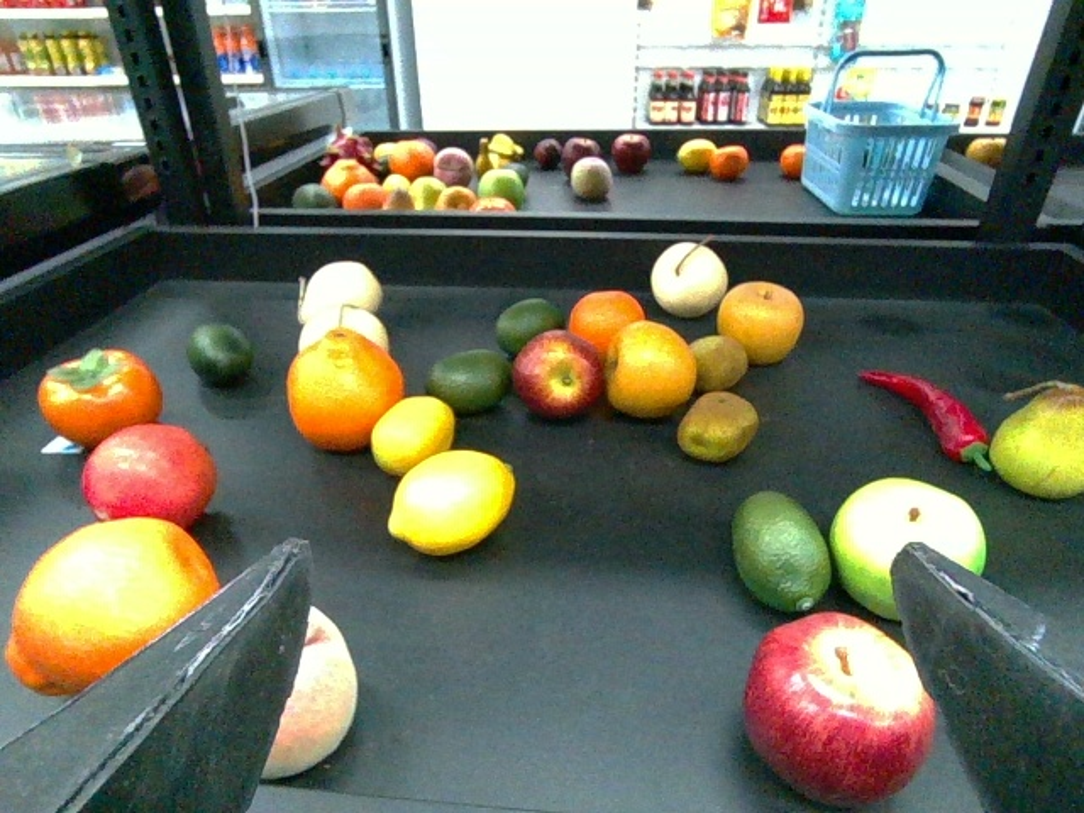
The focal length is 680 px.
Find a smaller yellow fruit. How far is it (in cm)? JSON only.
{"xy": [414, 434], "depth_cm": 54.1}
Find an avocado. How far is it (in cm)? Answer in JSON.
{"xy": [779, 547], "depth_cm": 42.0}
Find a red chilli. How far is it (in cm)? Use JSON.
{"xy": [947, 415], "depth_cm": 59.4}
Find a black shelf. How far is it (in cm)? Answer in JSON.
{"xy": [578, 676], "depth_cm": 39.6}
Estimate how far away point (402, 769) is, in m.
0.346
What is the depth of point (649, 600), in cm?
44.6
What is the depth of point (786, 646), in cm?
32.3
